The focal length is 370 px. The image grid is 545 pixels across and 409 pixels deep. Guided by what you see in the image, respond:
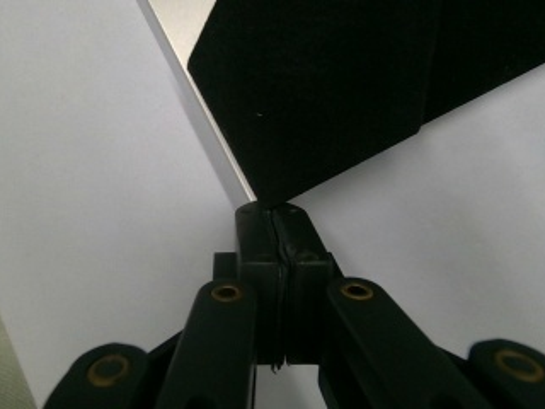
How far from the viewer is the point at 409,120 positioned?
0.109 m

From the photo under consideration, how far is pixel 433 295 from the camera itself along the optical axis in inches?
4.54

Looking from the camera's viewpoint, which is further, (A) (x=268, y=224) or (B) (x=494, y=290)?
(B) (x=494, y=290)

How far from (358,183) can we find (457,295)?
44 millimetres

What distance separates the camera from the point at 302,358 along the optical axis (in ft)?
0.257

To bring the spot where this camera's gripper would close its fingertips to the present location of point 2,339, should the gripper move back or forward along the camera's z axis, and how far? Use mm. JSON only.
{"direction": "forward", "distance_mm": 42}

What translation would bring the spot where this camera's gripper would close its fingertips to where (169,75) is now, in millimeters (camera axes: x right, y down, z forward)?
(-30, -47, 1)

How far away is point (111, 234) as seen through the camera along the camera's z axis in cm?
11.1

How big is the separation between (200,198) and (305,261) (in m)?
0.049

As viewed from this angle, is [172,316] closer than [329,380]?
No

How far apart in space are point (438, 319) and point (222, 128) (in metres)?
0.086

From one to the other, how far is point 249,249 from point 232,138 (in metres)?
0.043

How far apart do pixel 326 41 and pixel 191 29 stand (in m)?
0.042

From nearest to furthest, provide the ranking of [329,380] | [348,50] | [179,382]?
[179,382] → [329,380] → [348,50]

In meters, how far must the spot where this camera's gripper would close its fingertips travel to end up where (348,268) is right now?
0.028

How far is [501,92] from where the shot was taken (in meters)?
0.117

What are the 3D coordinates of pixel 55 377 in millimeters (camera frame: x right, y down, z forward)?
(-68, 54, 109)

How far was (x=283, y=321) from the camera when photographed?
78mm

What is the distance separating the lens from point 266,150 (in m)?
0.109

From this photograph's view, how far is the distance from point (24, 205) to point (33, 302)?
0.031 m

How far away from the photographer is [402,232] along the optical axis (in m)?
0.115

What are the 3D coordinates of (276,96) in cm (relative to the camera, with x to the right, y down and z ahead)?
(0.1, -3.1, 10.8)

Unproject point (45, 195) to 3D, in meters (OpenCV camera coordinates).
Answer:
(-0.072, -0.003, 0.111)

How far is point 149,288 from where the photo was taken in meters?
0.111

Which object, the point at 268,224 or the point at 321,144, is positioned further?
the point at 321,144

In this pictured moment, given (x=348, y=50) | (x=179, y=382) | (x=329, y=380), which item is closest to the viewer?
(x=179, y=382)

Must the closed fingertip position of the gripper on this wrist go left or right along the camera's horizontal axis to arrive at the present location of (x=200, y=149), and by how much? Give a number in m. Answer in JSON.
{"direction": "left", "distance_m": 0.020}
